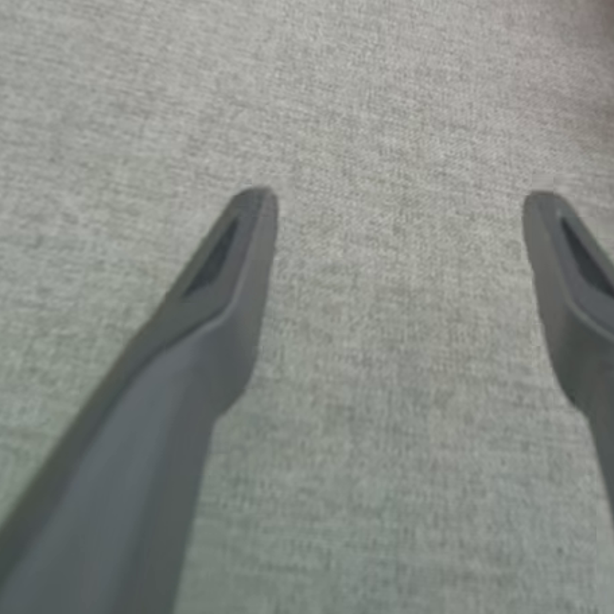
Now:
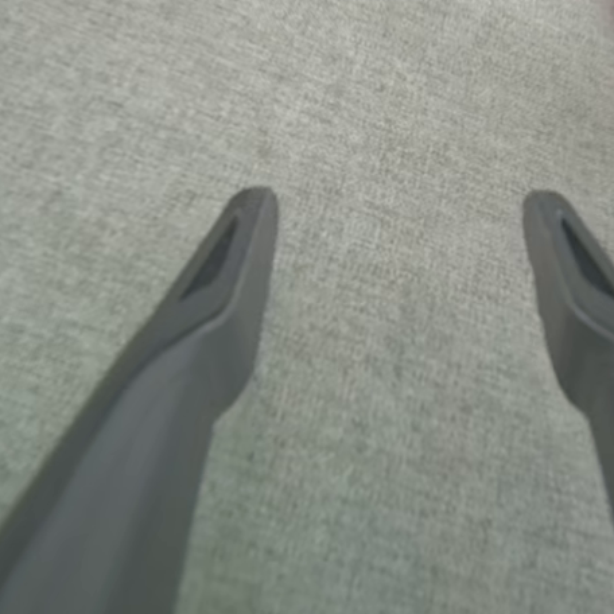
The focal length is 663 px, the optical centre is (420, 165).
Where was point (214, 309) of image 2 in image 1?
on the gripper
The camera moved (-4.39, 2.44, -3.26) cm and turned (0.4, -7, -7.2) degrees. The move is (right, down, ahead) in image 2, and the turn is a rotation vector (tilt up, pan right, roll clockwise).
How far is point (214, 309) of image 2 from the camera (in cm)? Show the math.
Same point in image 1: it moves with the camera, so can't triangulate
Estimated depth ≈ 8.0 cm
